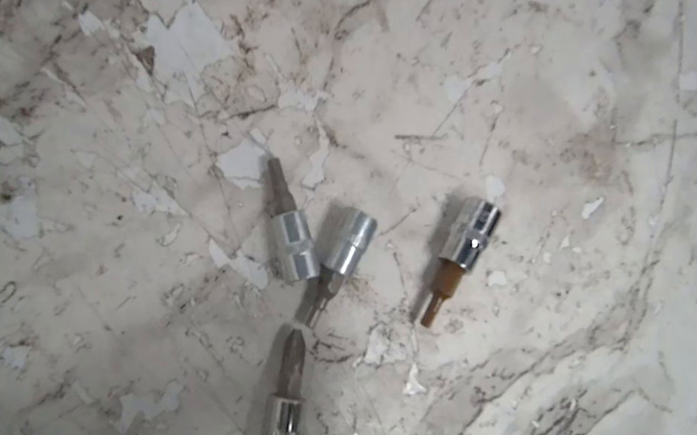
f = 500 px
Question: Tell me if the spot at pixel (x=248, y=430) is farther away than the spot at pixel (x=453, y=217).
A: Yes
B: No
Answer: B

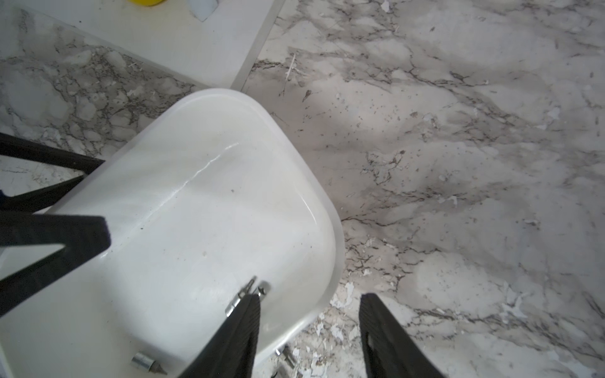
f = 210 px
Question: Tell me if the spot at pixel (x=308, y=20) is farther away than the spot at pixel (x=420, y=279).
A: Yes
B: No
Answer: A

